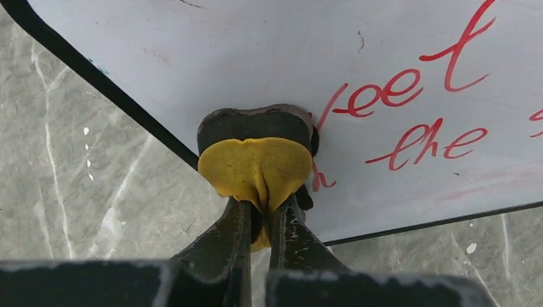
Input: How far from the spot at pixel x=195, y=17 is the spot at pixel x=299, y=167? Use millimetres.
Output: 55
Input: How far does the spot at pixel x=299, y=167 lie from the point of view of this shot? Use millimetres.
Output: 122
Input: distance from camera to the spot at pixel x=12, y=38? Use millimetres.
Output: 242
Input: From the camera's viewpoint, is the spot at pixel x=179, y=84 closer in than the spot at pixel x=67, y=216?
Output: yes
